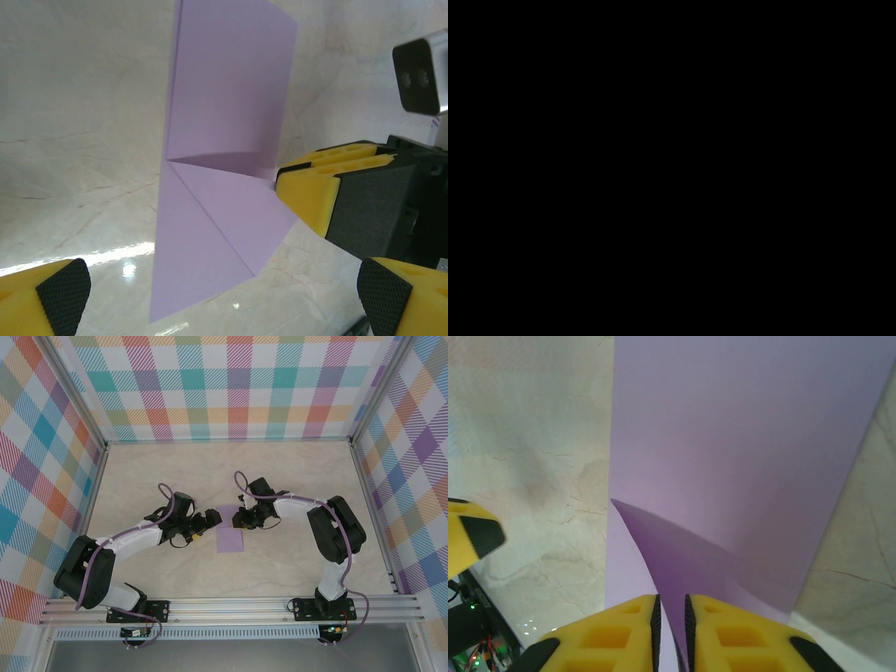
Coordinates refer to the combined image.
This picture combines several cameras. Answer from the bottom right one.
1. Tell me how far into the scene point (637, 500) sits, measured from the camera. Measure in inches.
5.2
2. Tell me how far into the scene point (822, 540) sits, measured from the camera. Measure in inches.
3.2
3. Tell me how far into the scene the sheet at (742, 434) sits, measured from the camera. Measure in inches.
3.5
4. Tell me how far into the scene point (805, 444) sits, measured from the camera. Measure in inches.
3.1
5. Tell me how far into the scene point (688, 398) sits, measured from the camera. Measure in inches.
3.9
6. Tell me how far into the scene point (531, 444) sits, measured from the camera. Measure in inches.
7.4
